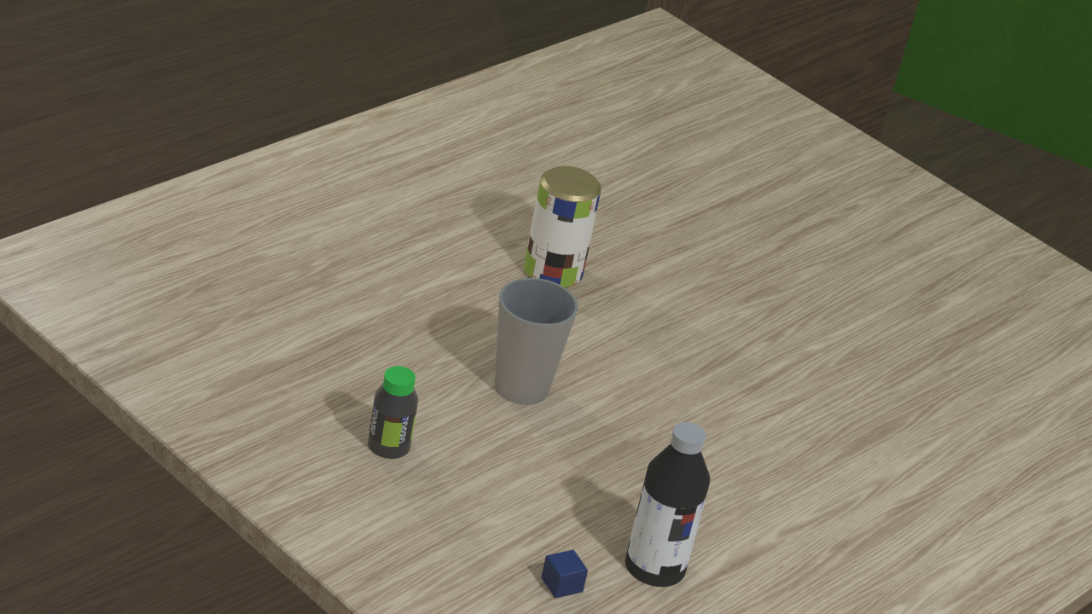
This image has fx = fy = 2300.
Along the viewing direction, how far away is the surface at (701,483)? 208 centimeters or so.
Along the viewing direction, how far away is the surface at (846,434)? 237 centimeters or so.
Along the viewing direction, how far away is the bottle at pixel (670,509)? 208 centimeters or so.
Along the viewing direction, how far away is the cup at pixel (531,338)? 226 centimeters or so.
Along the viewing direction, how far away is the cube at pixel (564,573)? 209 centimeters or so.
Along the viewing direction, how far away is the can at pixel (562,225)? 245 centimeters or so.
